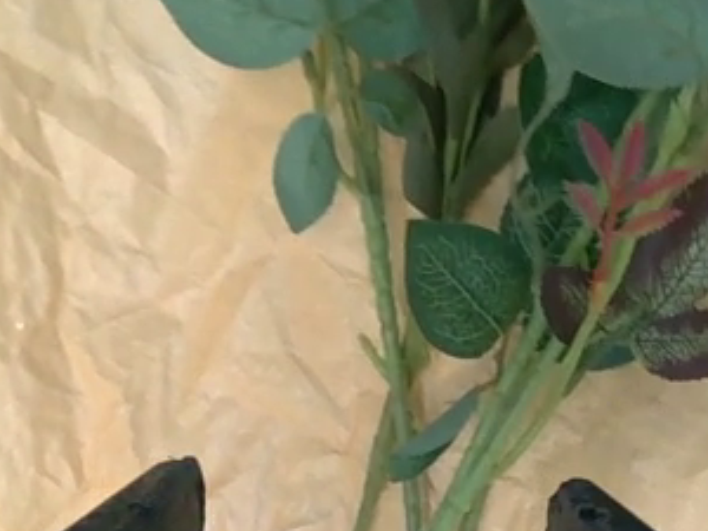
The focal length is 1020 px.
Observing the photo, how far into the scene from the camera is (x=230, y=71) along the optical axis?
324 millimetres

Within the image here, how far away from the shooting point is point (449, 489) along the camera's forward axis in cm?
26.6

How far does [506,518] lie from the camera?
0.918 feet

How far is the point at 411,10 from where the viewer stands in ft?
0.91

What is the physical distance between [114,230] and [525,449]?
0.15 metres

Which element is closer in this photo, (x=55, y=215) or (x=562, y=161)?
(x=562, y=161)

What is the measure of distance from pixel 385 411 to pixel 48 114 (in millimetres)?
139

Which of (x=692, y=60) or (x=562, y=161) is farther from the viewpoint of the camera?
(x=562, y=161)

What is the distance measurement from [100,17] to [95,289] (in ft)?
0.27

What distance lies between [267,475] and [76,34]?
0.15 m

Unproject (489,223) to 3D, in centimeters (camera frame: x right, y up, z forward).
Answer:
(3.7, 1.1, 28.1)

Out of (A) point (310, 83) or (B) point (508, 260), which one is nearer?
(B) point (508, 260)

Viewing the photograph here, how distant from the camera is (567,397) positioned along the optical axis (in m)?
0.27

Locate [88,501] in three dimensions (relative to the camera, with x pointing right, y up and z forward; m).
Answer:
(-0.087, -0.077, 0.330)

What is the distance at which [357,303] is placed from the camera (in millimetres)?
304

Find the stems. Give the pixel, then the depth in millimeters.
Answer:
(425, 527), 289 millimeters

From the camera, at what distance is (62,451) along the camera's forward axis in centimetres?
32.9

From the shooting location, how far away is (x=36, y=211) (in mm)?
325
